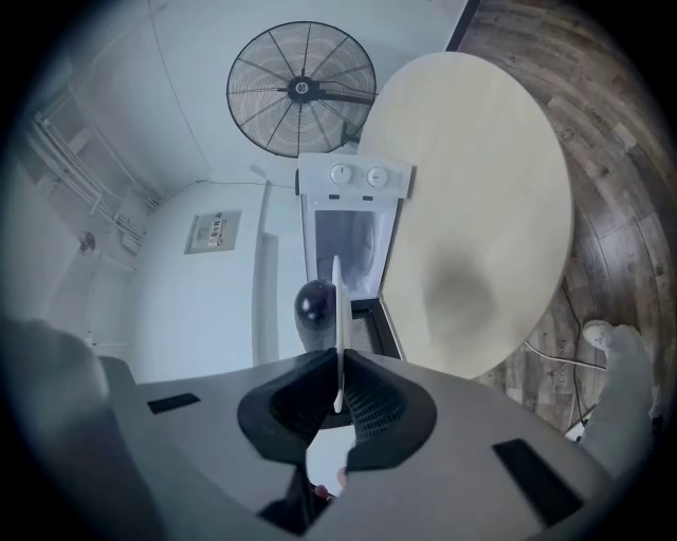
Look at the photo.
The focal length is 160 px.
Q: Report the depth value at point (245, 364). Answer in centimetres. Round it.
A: 96 centimetres.
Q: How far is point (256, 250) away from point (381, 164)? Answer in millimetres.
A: 1282 millimetres.
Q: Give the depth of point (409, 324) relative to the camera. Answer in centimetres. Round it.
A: 39 centimetres.
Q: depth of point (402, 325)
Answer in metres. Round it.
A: 0.43 metres.
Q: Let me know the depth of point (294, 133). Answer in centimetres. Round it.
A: 72 centimetres.
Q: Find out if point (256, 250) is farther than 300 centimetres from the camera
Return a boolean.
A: False
